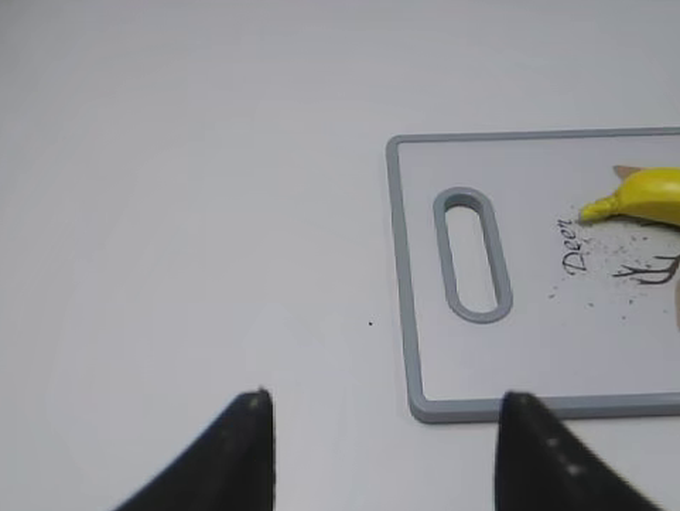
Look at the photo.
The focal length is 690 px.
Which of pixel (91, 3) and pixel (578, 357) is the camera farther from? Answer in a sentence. Pixel (91, 3) is the farther one.
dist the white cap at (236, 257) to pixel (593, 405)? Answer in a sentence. This photo doesn't show any white cap.
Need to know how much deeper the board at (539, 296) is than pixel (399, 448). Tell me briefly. Estimated 2.1 in.
